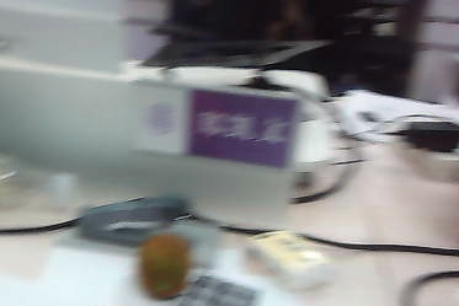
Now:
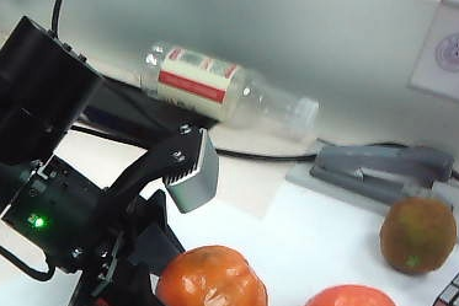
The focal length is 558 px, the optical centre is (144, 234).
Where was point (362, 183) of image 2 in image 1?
[116, 234]
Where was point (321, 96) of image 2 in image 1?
[74, 171]
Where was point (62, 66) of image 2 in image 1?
moved
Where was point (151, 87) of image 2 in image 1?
out of view
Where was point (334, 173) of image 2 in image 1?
[94, 232]
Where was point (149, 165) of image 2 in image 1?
moved
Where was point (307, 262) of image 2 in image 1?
out of view
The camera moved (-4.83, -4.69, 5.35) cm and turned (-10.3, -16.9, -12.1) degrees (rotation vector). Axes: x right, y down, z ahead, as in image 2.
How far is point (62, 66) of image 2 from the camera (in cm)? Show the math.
In image 1: it moved, so can't triangulate
Depth ~ 31.4 cm
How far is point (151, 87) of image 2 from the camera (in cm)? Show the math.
In image 1: out of view, so can't triangulate
Depth ~ 66.6 cm
